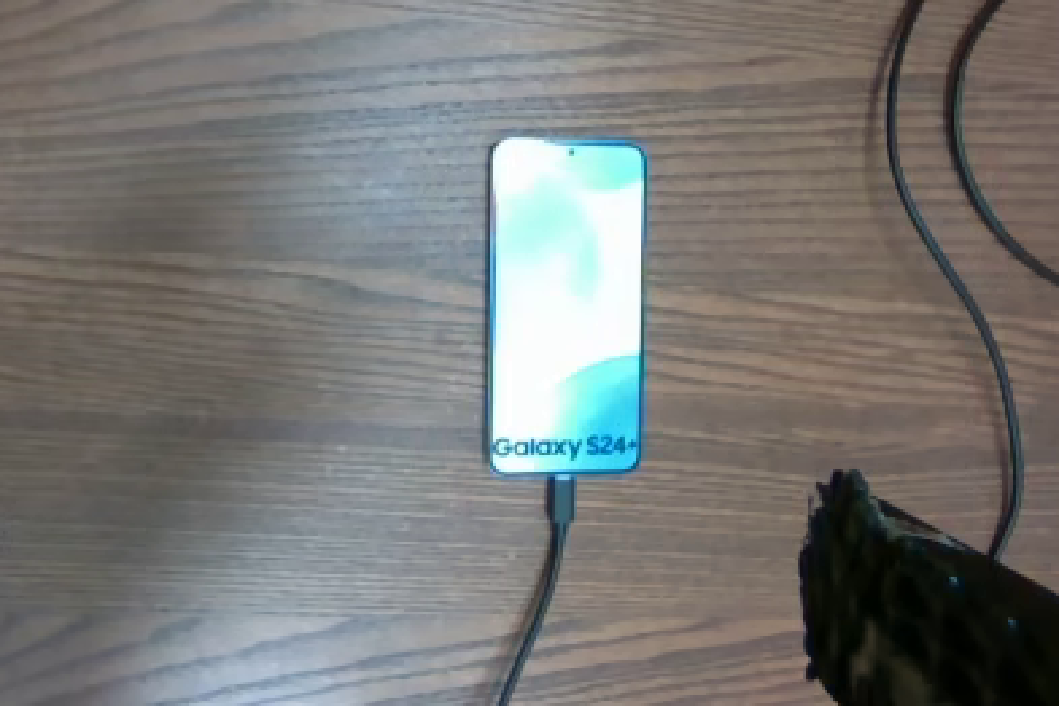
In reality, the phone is 7 centimeters wide.
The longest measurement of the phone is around 16 centimeters.
